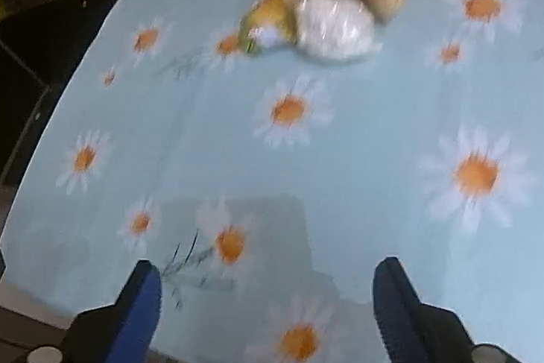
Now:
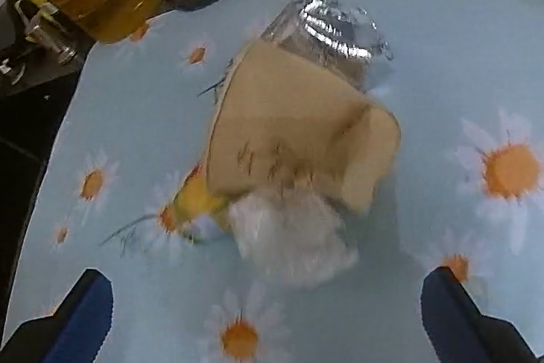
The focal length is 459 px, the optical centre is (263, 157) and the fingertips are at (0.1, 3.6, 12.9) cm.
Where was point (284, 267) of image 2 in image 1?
[336, 39]
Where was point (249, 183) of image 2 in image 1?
out of view
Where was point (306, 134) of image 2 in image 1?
out of view
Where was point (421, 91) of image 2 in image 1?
out of view
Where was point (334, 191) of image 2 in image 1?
out of view
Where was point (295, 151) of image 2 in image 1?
out of view
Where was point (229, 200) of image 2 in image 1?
out of view
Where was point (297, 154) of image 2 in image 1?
out of view
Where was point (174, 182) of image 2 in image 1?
[230, 26]
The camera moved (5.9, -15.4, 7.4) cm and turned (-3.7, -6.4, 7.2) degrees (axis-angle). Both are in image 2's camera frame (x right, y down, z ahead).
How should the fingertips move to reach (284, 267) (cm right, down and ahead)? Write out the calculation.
Match in image 1: (336, 39)
Lens distortion: small
Corrected for the turn = (336, 39) rotated by (3.7, 6.4, -7.2) degrees = (374, -8)
Parallax in y = -8 - 267 = -275 px
Pixels from centre = -8 - 157 = -165 px
Depth = (focal length * move down - pixels from centre * move ahead) / parallax = (459 * (-15.4) - (-165) * 7.4) / (-275) = (-7068.6 - (-1221)) / (-275) = -5847.6 / (-275) = 21.3 cm
Right of the camera = (x - centre x) * depth / focal length = (284 - 263) * 21.3 / 459 = 1.0 cm
Down from the camera = (y - centre y) * depth / focal length = (267 - 157) * 21.3 / 459 = 5.1 cm
Offset = (right, down, depth) - fingertips = (1.0, 5.1, 21.3) - (0.1, 3.6, 12.9) = (0.9, 1.5, 8.4) cm
Between the fingers? no
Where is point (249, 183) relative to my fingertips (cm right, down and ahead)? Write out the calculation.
Match in image 1: out of view, so can't triangulate
Depth: about 20.2 cm
Right of the camera = (x - centre x) * depth / focal length = (249 - 263) * 20.2 / 459 = -0.6 cm
Down from the camera = (y - centre y) * depth / focal length = (183 - 157) * 20.2 / 459 = 1.1 cm
Offset = (right, down, depth) - fingertips = (-0.6, 1.1, 20.2) - (0.1, 3.6, 12.9) = (-0.7, -2.5, 7.3) cm
Between the fingers? no
